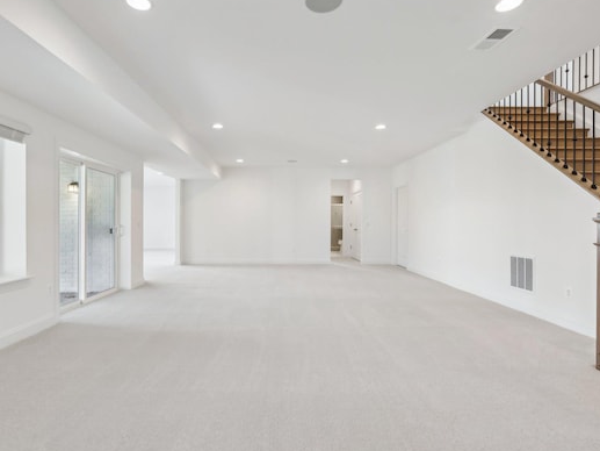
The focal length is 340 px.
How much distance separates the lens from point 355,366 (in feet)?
8.74

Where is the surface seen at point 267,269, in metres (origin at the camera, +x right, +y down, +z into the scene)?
(-0.82, 1.07, 8.19)

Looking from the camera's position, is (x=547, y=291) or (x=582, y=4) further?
(x=547, y=291)

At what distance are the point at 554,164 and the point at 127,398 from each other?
4.75 metres

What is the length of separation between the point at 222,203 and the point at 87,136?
5135 mm

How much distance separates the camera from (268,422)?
1.88m

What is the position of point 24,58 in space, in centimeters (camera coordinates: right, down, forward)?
(-197, -119, 230)

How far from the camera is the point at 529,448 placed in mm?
1757

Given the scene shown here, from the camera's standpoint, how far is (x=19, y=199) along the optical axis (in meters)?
3.14

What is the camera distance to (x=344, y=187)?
1202 centimetres

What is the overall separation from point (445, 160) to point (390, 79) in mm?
3367

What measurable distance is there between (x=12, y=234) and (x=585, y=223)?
5.81 metres

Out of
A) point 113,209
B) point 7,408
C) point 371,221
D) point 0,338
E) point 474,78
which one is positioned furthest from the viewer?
point 371,221

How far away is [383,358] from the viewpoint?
2.84m

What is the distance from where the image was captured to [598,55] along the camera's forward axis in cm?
496

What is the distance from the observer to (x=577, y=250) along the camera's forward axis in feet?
12.3

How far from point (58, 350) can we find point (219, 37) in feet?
10.1

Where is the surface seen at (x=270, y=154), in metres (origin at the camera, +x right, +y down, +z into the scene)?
(-0.67, -1.61, 7.58)

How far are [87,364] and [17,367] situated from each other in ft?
1.68

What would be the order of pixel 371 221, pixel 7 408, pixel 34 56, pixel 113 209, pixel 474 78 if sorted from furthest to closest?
pixel 371 221, pixel 113 209, pixel 474 78, pixel 34 56, pixel 7 408

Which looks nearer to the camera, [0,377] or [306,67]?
[0,377]

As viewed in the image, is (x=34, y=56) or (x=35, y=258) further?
(x=35, y=258)

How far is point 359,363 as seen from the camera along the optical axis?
108 inches
